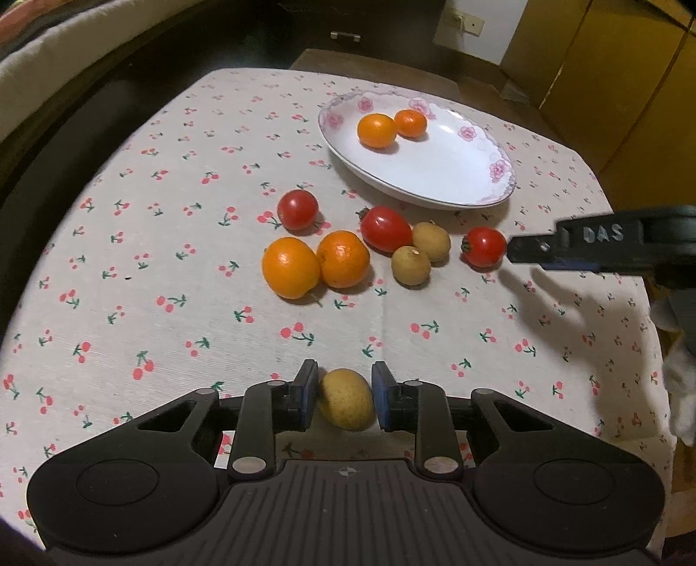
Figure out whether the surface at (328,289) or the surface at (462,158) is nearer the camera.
surface at (328,289)
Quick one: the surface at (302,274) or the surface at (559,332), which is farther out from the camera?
surface at (559,332)
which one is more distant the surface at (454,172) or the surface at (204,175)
surface at (454,172)
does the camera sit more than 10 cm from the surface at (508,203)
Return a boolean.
True
